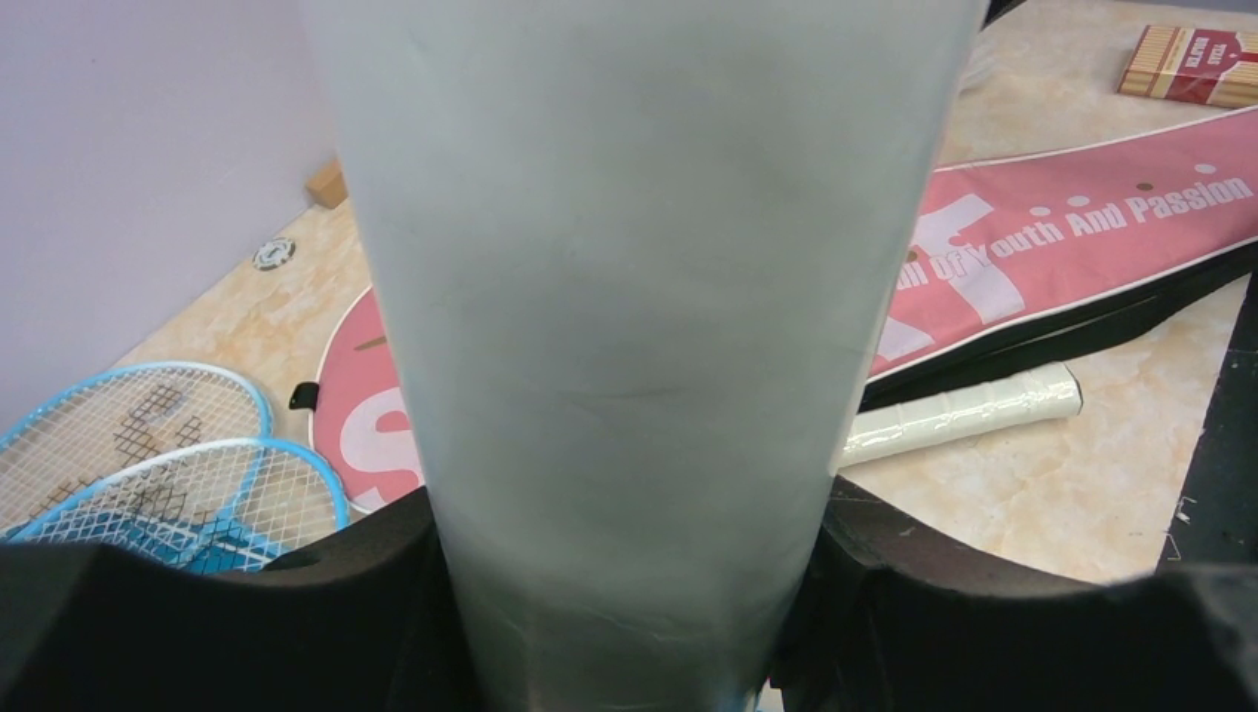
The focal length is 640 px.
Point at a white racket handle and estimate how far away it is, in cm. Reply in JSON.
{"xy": [1033, 396], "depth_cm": 34.3}
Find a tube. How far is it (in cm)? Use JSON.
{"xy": [635, 163], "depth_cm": 5.2}
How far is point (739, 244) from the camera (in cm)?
5.6
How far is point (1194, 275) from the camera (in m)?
0.37
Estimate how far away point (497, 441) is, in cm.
7.0
